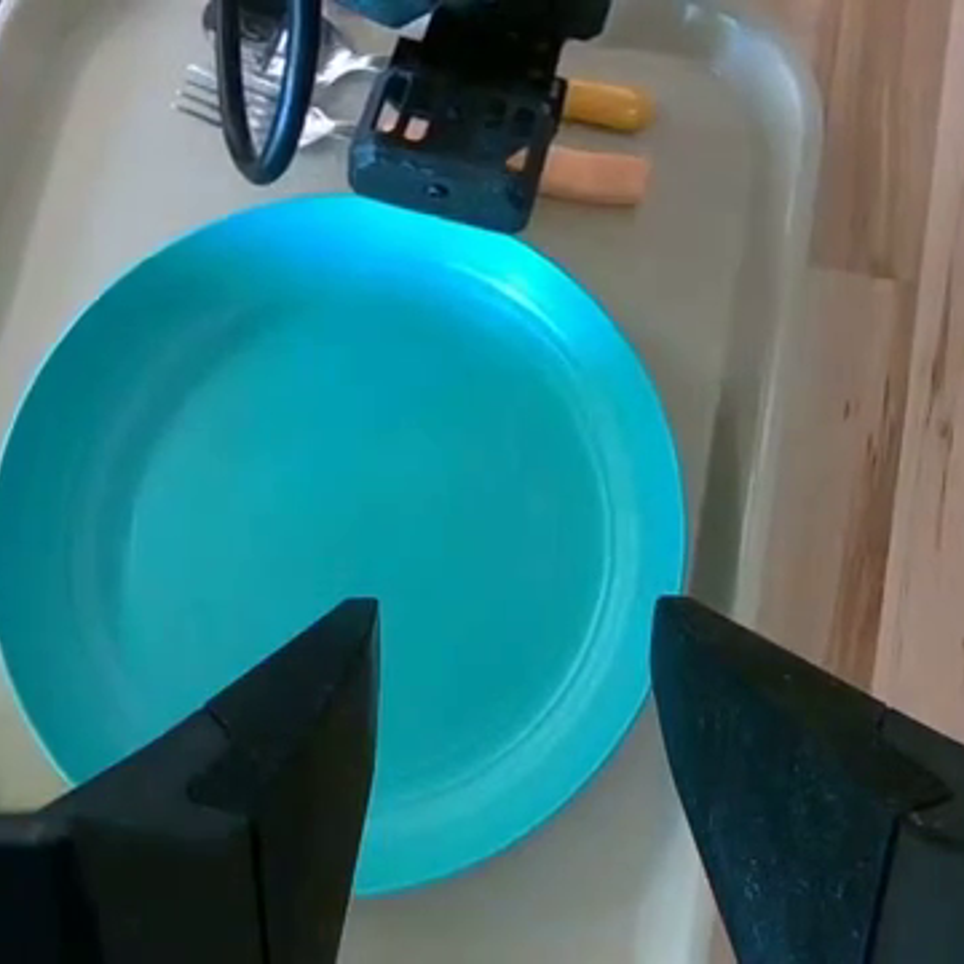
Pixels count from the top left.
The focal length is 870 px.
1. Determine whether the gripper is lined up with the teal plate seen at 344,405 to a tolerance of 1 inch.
No
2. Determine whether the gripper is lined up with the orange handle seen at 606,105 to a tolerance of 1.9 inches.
No
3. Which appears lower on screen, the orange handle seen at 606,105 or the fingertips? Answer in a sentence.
The fingertips are lower in the photo.
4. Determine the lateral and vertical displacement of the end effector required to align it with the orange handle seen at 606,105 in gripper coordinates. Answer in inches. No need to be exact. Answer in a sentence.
The alignment correction needed for the orange handle seen at 606,105 in the gripper's frame is 2 inches right and 3 inches up.
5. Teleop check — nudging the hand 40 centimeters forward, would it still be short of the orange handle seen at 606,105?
No
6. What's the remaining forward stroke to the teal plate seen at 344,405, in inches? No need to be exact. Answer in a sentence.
In the gripper's forward direction, the gap from the tips to the teal plate seen at 344,405 measures 9 inches.
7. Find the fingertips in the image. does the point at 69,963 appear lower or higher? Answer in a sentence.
The point at 69,963 is lower in the image.
